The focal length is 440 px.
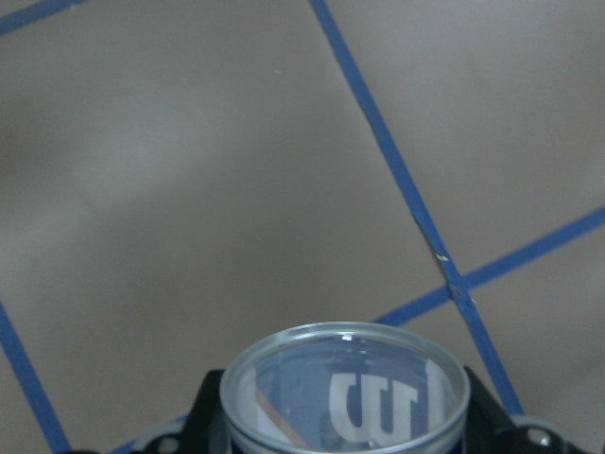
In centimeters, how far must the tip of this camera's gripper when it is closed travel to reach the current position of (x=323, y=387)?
4.1

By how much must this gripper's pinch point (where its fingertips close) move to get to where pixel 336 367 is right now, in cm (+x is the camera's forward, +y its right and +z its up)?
(3.9, 0.2, -0.5)

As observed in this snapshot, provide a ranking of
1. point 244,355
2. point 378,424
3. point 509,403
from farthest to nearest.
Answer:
1. point 509,403
2. point 244,355
3. point 378,424

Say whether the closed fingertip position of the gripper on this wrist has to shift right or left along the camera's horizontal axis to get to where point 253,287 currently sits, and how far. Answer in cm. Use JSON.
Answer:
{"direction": "left", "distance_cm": 4.1}

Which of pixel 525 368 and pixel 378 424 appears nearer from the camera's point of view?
pixel 378 424

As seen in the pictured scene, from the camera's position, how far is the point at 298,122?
0.255 metres

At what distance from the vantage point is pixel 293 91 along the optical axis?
256 millimetres

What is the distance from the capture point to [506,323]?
265mm

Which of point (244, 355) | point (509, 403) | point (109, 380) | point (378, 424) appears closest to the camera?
point (378, 424)

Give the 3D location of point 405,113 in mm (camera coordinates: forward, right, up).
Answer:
(263, 61, 69)

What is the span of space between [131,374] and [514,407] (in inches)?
8.82

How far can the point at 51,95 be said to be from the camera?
0.242 metres

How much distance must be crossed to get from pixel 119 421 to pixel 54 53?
0.676ft

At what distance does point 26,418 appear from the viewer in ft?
0.768

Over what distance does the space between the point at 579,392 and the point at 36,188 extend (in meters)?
0.340

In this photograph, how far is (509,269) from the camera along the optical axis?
0.266m

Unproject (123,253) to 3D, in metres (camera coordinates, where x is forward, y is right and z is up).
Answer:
(0.243, -0.100, -0.013)

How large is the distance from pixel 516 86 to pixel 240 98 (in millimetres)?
169

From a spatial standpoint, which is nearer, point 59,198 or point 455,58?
point 59,198

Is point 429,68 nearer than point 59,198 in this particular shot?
No

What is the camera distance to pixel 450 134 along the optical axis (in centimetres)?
26.5

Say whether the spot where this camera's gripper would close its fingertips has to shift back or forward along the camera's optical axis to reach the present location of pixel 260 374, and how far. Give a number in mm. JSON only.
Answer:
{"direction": "forward", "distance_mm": 52}

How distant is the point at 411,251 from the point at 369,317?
0.046 metres

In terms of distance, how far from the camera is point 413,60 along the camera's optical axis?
26.4 centimetres

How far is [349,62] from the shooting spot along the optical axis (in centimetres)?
26.0

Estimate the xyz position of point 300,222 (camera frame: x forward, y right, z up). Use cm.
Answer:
(25.3, -0.2, 0.3)

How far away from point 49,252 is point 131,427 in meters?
0.106
